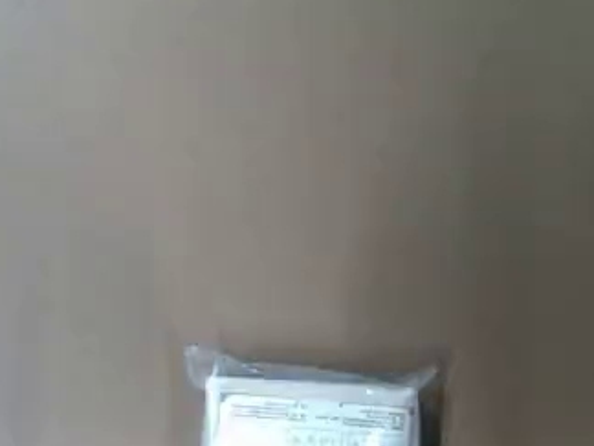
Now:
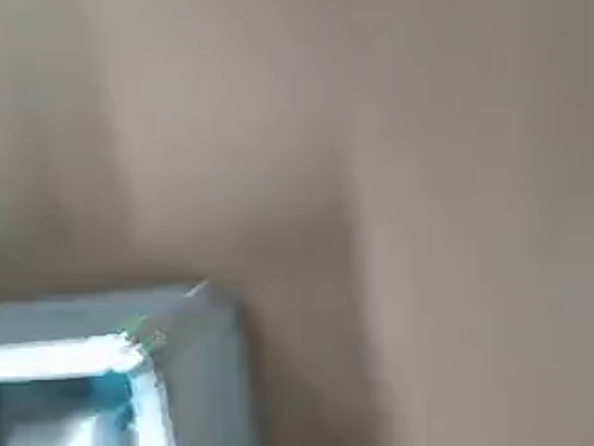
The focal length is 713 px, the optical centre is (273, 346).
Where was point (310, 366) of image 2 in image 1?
out of view
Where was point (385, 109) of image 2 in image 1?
out of view
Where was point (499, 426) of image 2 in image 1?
out of view
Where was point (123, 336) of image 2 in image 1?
out of view
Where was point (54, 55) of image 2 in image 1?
out of view
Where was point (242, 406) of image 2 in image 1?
out of view
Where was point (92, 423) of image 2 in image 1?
out of view
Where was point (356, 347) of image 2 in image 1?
out of view
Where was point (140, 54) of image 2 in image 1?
out of view
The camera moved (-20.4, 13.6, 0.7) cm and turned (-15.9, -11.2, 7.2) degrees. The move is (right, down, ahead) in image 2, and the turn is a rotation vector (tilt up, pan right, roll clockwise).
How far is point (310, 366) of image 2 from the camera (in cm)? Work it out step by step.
Match in image 1: out of view, so can't triangulate
Depth by eye ≈ 36.5 cm
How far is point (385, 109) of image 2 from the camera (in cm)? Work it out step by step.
Match in image 1: out of view, so can't triangulate
Depth by eye ≈ 32.3 cm
